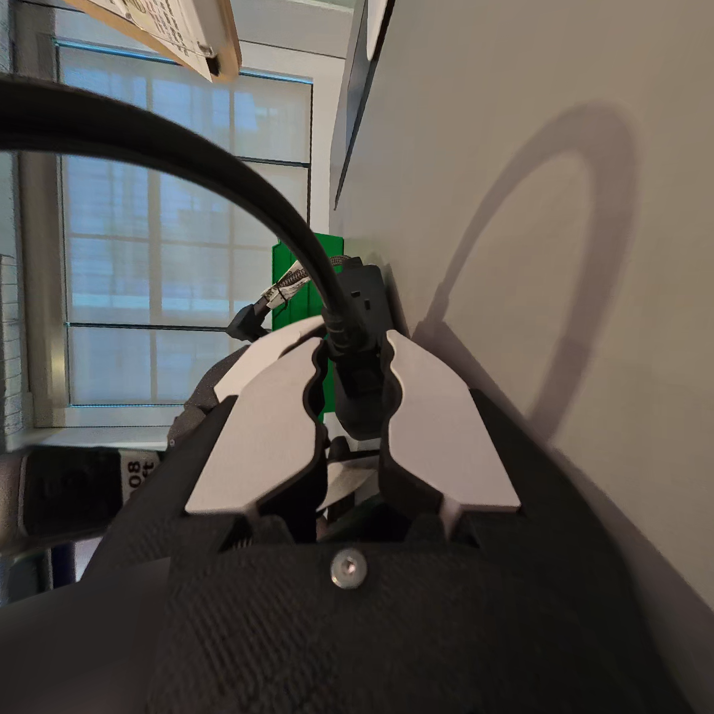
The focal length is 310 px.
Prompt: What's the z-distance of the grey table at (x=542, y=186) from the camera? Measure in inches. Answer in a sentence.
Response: The distance between the lens and the grey table at (x=542, y=186) is 3.1 in.

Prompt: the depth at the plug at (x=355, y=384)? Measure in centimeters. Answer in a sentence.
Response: The range from the camera to the plug at (x=355, y=384) is 14.5 cm.

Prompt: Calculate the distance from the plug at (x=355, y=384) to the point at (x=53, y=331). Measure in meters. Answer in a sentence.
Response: Measured in 3D, the distance from the plug at (x=355, y=384) to the point at (x=53, y=331) is 3.488 m.

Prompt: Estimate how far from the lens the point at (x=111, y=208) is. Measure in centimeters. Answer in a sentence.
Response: From the lens, the point at (x=111, y=208) is about 260.6 cm away.

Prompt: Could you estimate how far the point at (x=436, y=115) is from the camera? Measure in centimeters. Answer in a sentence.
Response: The point at (x=436, y=115) sits 14.1 cm from the camera.

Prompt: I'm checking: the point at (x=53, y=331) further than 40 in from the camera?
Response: yes

